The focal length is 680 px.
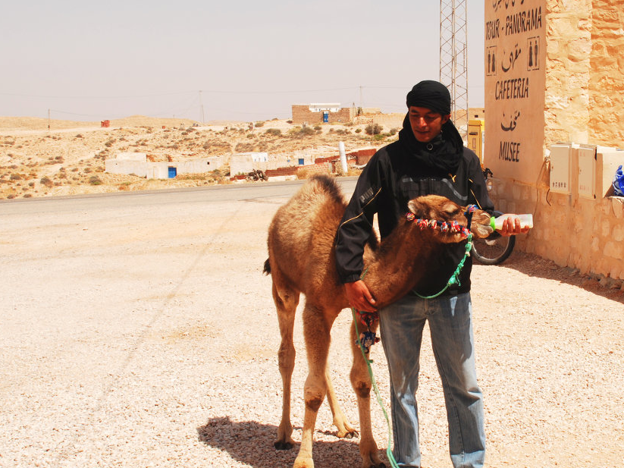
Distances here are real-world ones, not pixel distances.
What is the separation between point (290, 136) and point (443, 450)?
58.8m

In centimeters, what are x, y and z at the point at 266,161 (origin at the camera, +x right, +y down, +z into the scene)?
(-258, -415, 3893)

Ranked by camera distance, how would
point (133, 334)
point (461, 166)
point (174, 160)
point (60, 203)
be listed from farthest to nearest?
point (174, 160) > point (60, 203) > point (133, 334) > point (461, 166)

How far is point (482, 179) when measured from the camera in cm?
366

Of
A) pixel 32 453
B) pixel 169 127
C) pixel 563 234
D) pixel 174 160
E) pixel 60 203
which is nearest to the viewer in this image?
pixel 32 453

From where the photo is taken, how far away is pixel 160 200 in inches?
844

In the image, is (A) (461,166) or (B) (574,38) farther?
(B) (574,38)

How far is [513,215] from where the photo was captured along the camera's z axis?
3.25 m

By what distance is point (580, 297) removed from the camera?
7845 millimetres

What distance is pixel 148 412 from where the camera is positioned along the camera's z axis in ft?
17.2

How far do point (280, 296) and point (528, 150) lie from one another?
6.31 meters

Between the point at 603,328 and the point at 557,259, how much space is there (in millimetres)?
2688

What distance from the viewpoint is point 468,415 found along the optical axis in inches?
143

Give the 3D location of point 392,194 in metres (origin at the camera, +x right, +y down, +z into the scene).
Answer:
(0.43, -0.21, 3.63)

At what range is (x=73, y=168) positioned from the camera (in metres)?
46.8

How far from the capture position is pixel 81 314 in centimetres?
849

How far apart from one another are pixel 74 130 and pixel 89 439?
266 ft

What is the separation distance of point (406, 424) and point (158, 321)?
15.5 ft

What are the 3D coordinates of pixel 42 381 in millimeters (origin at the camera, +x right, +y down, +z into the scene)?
(-2378, 1302, 6104)

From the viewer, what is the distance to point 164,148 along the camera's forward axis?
6144 centimetres

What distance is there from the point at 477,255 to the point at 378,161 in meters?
6.91

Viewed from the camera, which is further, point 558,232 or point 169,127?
point 169,127

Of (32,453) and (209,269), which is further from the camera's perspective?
(209,269)
